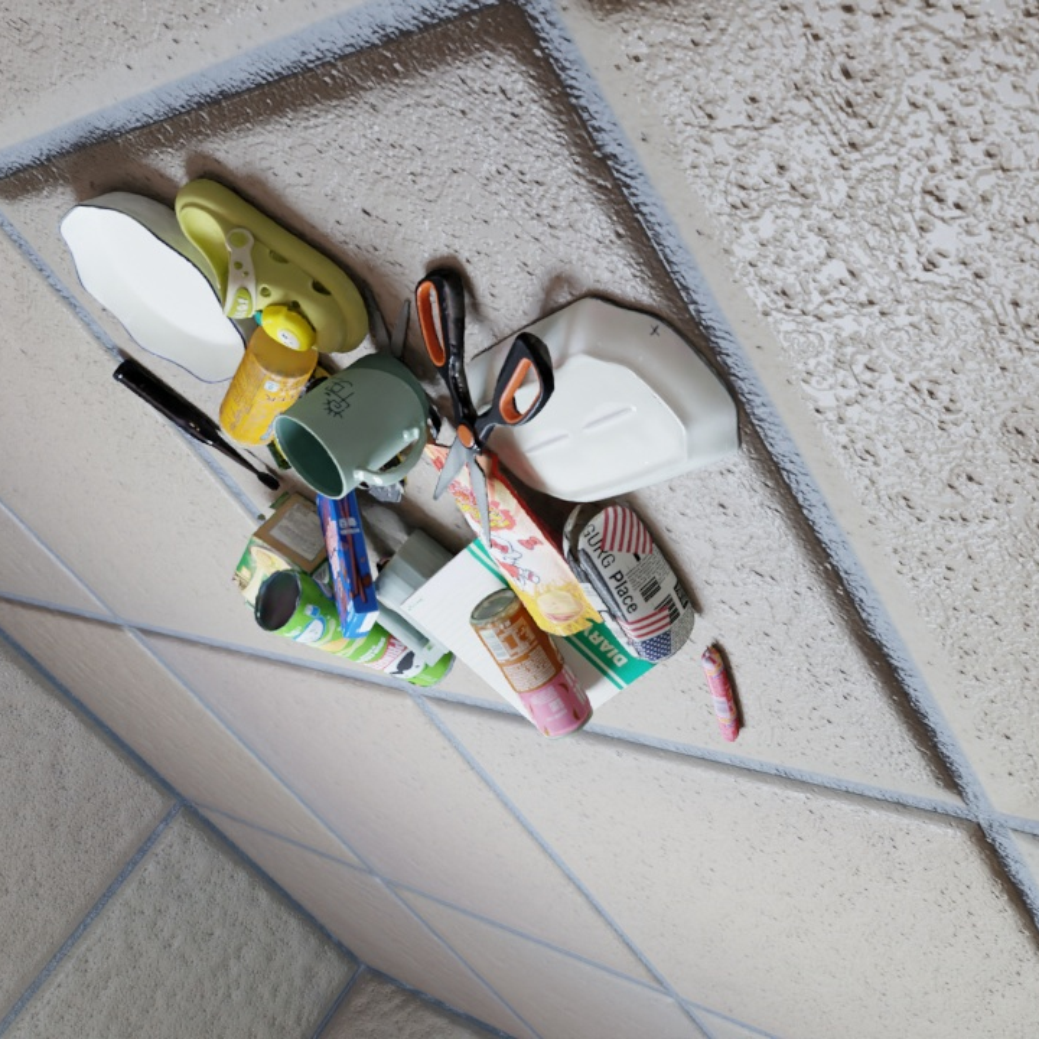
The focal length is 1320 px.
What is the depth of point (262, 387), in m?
1.131
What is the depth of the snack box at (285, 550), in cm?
145.0
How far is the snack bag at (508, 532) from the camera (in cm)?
113.3
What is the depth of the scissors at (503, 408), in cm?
100.4
